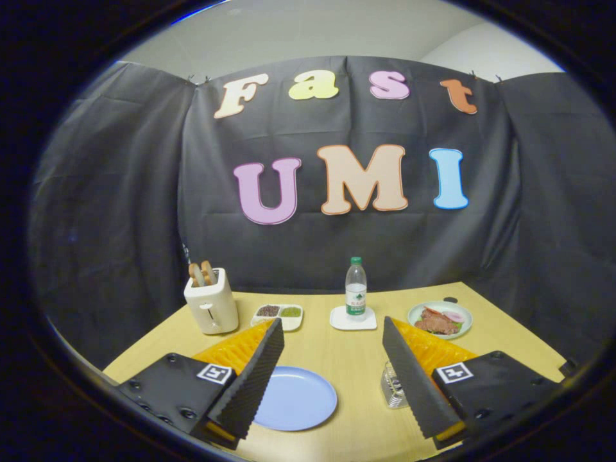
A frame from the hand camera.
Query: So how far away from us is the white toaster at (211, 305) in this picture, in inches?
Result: 19.8 inches
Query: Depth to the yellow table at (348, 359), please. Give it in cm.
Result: 39.6 centimeters
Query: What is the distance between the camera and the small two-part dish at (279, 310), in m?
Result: 0.636 meters
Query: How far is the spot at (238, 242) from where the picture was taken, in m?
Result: 0.881 meters
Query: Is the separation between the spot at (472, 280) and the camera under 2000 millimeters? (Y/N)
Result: Y
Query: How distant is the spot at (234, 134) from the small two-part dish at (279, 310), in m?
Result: 0.853 meters
